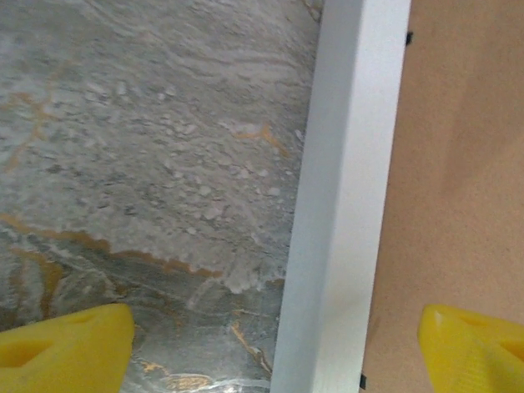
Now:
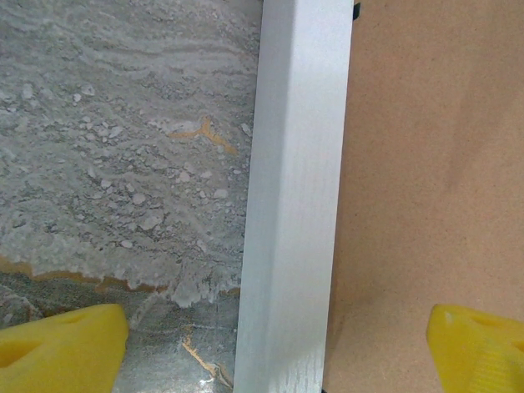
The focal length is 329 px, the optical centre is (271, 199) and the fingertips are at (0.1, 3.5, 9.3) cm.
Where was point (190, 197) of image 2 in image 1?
[247, 192]
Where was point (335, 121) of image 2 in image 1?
[388, 132]
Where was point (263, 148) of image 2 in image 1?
[317, 153]
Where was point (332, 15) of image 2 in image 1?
[389, 41]
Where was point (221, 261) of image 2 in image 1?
[270, 253]
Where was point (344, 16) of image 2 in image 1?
[397, 40]
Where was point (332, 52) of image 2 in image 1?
[387, 71]
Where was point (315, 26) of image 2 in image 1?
[376, 49]
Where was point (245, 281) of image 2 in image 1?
[293, 272]
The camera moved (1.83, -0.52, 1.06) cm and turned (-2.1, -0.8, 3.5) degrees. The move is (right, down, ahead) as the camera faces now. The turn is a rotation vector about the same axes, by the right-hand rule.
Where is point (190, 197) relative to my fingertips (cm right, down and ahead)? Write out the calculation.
In image 1: (247, 192)
Lens distortion: small
Corrected for the turn = (247, 192) rotated by (2.1, 0.8, -3.5) degrees = (251, 181)
Shift in x = 251 - 190 = 61 px
Pixels from centre = 251 - 271 = -20 px
Depth = (focal length * move right - pixels from centre * move ahead) / shift = (329 * 1.83 - (-20) * 1.06) / 61 = (602.07 - (-21.2)) / 61 = 623.27 / 61 = 10.2 cm
Right of the camera = (x - centre x) * depth / focal length = (190 - 271) * 10.2 / 329 = -2.5 cm
Down from the camera = (y - centre y) * depth / focal length = (197 - 199) * 10.2 / 329 = -0.1 cm
Offset = (right, down, depth) - fingertips = (-2.5, -0.1, 10.2) - (0.1, 3.5, 9.3) = (-2.6, -3.6, 0.9) cm
If I closed now, would that point be between the fingertips? no
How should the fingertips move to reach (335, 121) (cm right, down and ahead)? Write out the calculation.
In image 1: (388, 132)
Lens distortion: small
Corrected for the turn = (388, 132) rotated by (2.1, 0.8, -3.5) degrees = (389, 112)
Shift in x = 389 - 335 = 54 px
Pixels from centre = 389 - 271 = 118 px
Depth = (focal length * move right - pixels from centre * move ahead) / shift = (329 * 1.83 - 118 * 1.06) / 54 = (602.07 - 125.08) / 54 = 476.99 / 54 = 8.8 cm
Right of the camera = (x - centre x) * depth / focal length = (335 - 271) * 8.8 / 329 = 1.7 cm
Down from the camera = (y - centre y) * depth / focal length = (121 - 199) * 8.8 / 329 = -2.1 cm
Offset = (right, down, depth) - fingertips = (1.7, -2.1, 8.8) - (0.1, 3.5, 9.3) = (1.6, -5.6, -0.5) cm
If I closed now, would that point be between the fingertips? no
